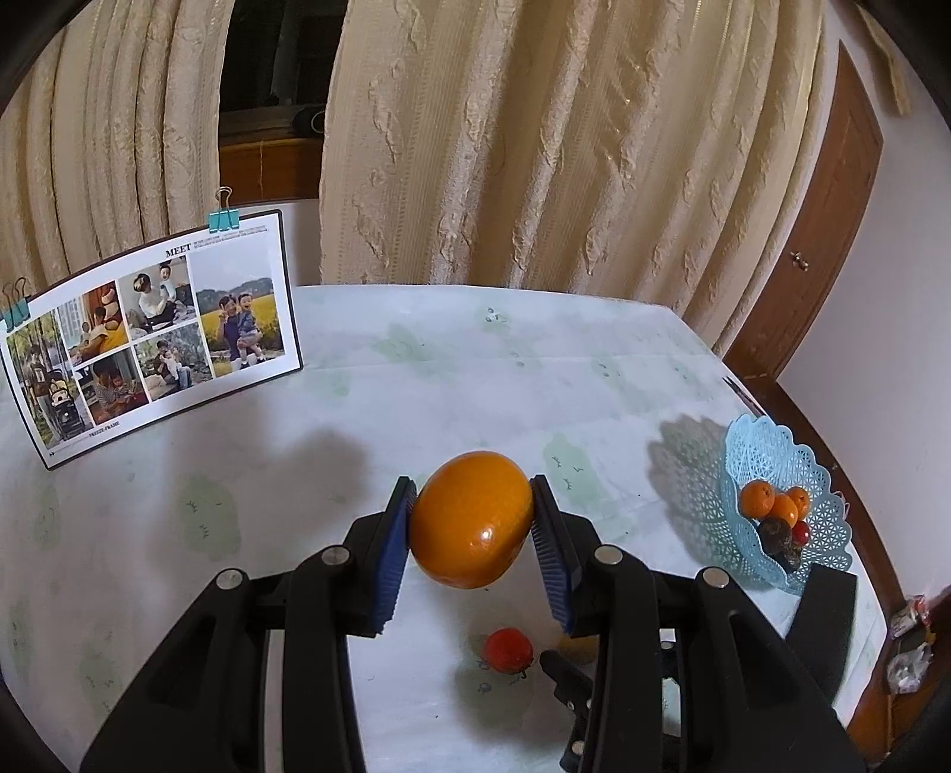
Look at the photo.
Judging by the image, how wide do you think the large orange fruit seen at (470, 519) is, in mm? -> 34 mm
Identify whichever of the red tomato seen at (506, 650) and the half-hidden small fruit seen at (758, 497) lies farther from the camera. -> The half-hidden small fruit is the farther one.
